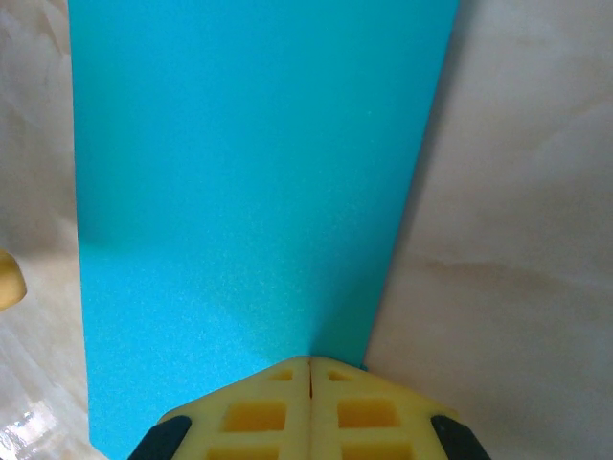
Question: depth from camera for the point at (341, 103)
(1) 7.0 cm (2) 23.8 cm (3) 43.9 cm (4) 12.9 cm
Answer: (1)

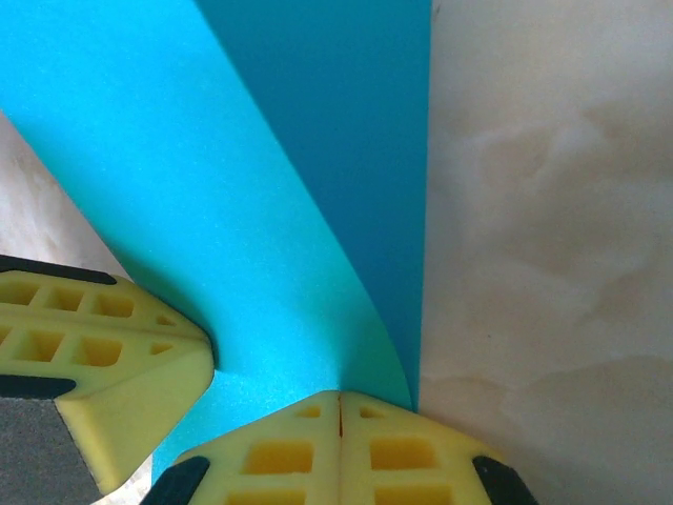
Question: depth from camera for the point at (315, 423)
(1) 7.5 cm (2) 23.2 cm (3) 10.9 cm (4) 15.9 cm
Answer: (1)

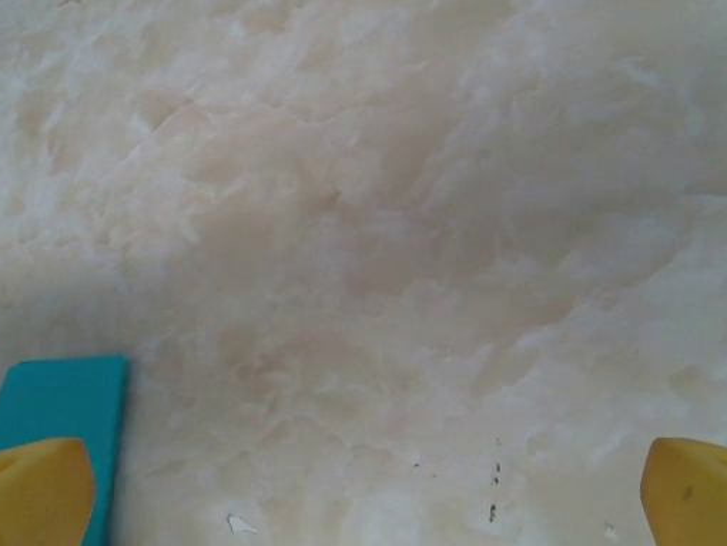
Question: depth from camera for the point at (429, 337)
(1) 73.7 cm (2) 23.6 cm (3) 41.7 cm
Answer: (2)

